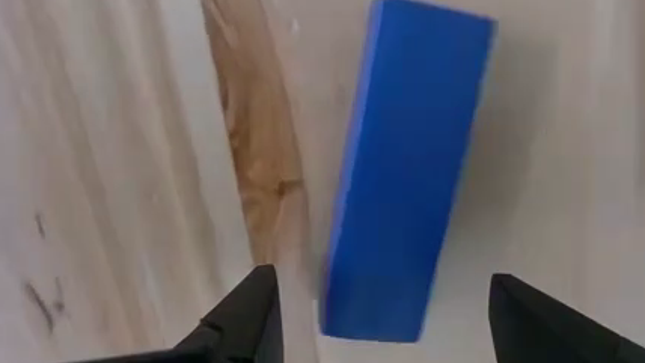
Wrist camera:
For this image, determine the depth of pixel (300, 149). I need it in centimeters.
11.9
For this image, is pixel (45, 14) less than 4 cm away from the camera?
No
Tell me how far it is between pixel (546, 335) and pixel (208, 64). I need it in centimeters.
8.8
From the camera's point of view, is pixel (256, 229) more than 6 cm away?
Yes
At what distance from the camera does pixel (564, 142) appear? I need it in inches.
4.8
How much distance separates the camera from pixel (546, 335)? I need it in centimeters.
7.3
